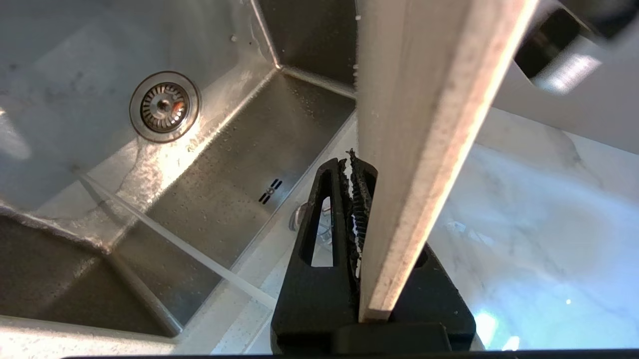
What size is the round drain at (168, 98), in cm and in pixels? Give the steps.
Actual size ≈ 11.4 cm
Edges: (144, 136), (184, 76)
Size in pixels = √((184 - 144)² + (136 - 76)²) = 72 px
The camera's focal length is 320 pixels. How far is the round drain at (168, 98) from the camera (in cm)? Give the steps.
Depth = focal length · actual size / size in pixels = 320 · 11.4 / 72 = 50.7 cm
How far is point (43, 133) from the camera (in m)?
0.388
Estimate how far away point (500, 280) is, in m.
0.498
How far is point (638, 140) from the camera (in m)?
0.536
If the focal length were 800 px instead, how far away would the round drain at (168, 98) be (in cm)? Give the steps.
Depth = focal length · actual size / size in pixels = 800 · 11.4 / 72 = 126.7 cm
